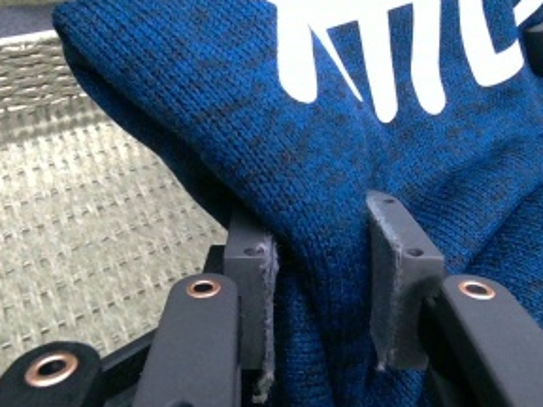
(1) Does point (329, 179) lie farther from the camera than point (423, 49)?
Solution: no
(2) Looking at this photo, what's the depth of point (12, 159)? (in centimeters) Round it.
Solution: 32 cm
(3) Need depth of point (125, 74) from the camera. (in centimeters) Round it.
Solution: 8 cm
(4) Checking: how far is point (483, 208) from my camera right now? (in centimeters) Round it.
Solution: 11 cm
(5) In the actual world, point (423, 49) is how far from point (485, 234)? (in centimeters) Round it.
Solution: 6 cm
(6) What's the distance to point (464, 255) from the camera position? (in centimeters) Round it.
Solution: 10 cm
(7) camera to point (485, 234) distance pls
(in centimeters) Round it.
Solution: 10 cm
